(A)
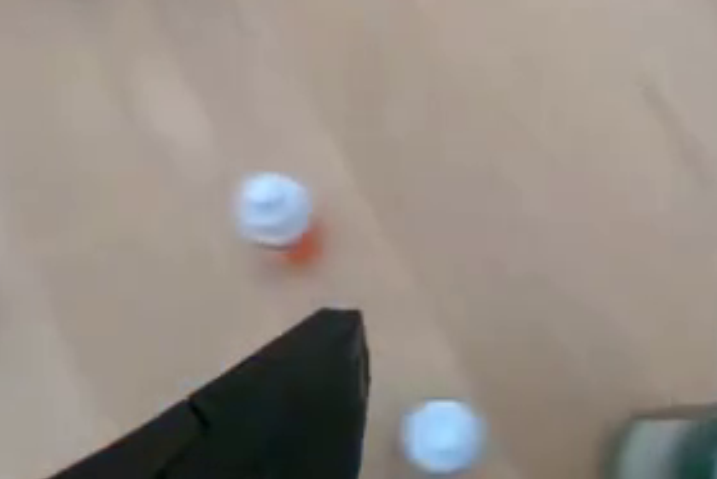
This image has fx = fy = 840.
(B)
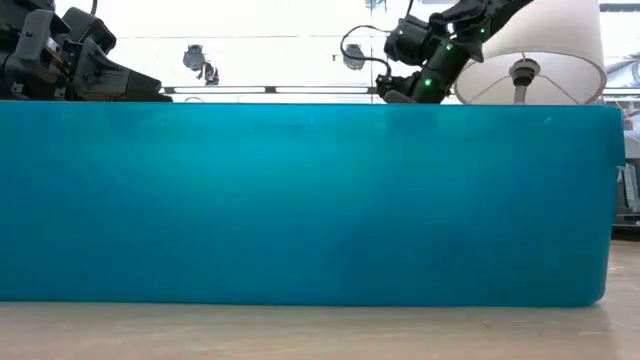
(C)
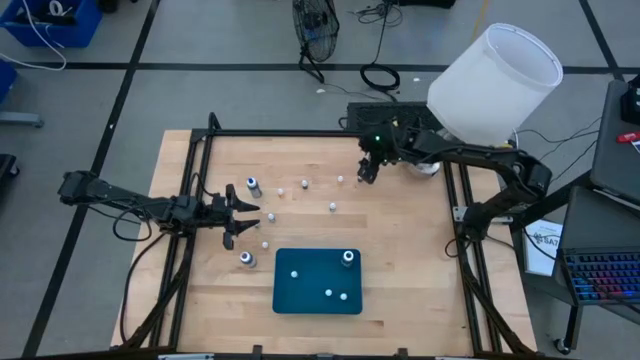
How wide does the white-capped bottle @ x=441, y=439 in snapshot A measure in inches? 0.7 inches
